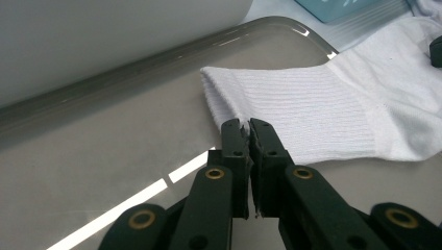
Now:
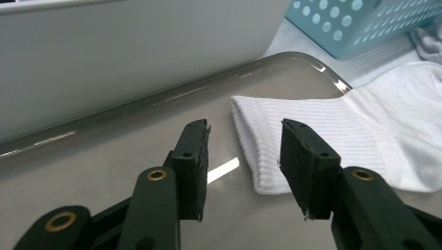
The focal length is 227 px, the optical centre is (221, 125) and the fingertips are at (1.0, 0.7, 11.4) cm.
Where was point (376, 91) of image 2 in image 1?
[366, 52]
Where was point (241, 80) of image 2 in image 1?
[220, 49]
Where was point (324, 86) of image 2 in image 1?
[310, 53]
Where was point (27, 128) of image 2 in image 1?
out of view
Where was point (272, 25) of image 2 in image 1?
out of view
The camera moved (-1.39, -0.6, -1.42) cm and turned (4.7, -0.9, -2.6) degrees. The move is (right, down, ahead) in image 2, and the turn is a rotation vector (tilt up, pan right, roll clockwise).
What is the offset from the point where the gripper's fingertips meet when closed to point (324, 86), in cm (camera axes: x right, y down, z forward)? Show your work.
In image 1: (310, 53)
Lens distortion: small
With the camera's turn undone = (310, 53) rotated by (-4.7, 0.9, 2.6) degrees = (315, 77)
Parallax in x = 315 - 324 = -9 px, too small to triangulate
Depth ≈ 20.3 cm
Right of the camera = (x - centre x) · depth / focal length = (324 - 221) · 20.3 / 227 = 9.2 cm
Down from the camera = (y - centre y) · depth / focal length = (86 - 125) · 20.3 / 227 = -3.5 cm
Offset = (right, down, depth) - fingertips = (9.2, -3.5, 20.3) - (1.0, 0.7, 11.4) = (8.2, -4.2, 8.9) cm
Would closing now pinch that exact spot? no
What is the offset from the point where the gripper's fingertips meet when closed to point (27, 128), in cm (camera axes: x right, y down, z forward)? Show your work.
In image 1: out of view, so can't triangulate
Depth ≈ 12.6 cm
Right of the camera = (x - centre x) · depth / focal length = (27 - 221) · 12.6 / 227 = -10.8 cm
Down from the camera = (y - centre y) · depth / focal length = (128 - 125) · 12.6 / 227 = 0.2 cm
Offset = (right, down, depth) - fingertips = (-10.8, 0.2, 12.6) - (1.0, 0.7, 11.4) = (-11.8, -0.5, 1.2) cm
Would closing now pinch that exact spot? no
